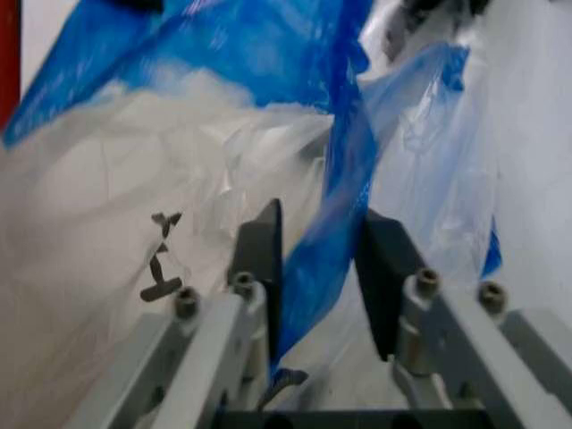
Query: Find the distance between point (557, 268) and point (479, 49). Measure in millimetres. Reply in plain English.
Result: It comes to 152 mm.
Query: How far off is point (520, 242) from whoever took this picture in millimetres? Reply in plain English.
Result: 248 mm from the camera.
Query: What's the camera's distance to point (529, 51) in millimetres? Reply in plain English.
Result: Estimated at 232 mm.
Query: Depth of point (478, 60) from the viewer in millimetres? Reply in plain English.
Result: Close to 244 mm.
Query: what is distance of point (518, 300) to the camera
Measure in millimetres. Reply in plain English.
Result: Point (518, 300) sits about 253 mm away.
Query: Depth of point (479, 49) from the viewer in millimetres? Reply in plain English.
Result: It's 245 mm away.
